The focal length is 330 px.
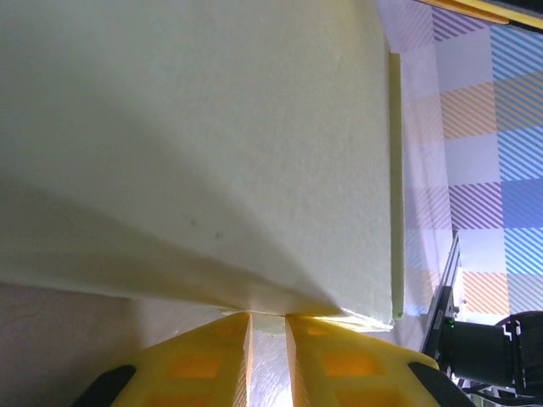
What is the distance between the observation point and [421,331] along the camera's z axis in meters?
0.34

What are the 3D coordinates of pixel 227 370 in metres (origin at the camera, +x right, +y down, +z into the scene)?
(-0.007, 0.031, 0.062)

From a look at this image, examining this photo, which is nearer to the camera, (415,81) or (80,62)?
(80,62)

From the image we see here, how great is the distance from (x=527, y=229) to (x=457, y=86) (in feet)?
0.94

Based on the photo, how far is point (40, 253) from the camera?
2.39 inches

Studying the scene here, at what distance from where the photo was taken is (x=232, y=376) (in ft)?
0.20

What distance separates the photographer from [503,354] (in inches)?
13.25

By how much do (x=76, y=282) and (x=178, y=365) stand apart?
0.03 meters

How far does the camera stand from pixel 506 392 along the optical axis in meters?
0.34

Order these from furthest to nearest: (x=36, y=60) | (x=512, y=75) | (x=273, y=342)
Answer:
(x=512, y=75)
(x=273, y=342)
(x=36, y=60)

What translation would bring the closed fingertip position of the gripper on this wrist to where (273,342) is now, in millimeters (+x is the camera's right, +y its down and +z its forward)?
(2, 15, 29)

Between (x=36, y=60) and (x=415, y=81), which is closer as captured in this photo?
(x=36, y=60)

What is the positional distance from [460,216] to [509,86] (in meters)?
0.24

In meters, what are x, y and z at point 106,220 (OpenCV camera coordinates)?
(-0.033, 0.003, 0.069)

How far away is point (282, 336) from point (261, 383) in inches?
0.74

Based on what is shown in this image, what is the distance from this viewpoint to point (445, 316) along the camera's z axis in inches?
15.70

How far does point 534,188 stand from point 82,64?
712mm

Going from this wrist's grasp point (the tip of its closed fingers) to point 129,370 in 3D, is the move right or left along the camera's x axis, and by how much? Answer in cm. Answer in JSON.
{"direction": "left", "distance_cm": 2.6}

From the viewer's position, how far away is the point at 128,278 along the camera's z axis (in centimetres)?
7.5

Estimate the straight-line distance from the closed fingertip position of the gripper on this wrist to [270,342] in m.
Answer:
0.03

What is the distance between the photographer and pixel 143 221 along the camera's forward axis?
7.4 cm

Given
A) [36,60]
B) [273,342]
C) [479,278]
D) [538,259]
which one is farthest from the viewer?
[479,278]

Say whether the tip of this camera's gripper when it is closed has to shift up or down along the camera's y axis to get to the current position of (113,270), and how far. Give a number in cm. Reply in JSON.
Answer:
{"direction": "up", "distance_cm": 2.1}

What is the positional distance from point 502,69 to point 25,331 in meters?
0.71

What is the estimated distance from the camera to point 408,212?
12.34 inches

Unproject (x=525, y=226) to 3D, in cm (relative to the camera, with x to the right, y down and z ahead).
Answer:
(46.5, 4.0, 59.2)

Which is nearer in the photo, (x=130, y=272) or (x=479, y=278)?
(x=130, y=272)
